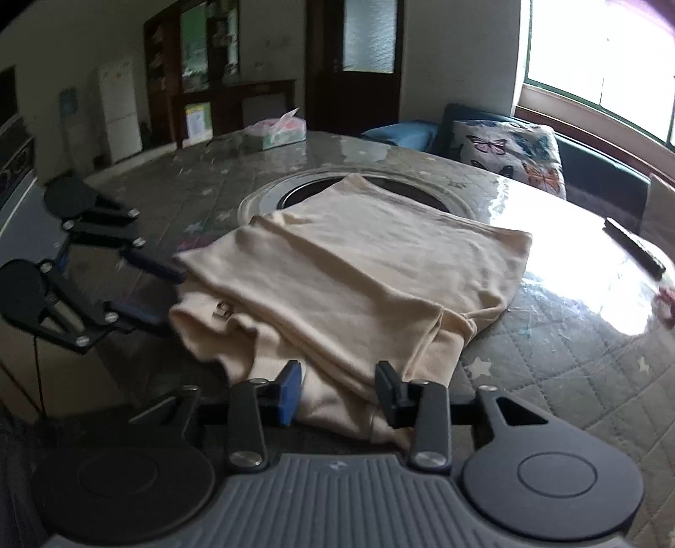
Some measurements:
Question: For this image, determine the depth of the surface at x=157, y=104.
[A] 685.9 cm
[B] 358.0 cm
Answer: [B]

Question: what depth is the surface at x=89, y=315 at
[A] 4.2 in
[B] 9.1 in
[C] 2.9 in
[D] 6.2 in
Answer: [D]

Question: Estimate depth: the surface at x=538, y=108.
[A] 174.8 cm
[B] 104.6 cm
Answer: [A]

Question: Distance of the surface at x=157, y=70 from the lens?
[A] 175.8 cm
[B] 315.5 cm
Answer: [B]

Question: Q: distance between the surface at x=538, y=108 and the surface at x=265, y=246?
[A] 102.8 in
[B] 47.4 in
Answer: [A]

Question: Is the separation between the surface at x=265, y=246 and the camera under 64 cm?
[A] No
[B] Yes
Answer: [B]

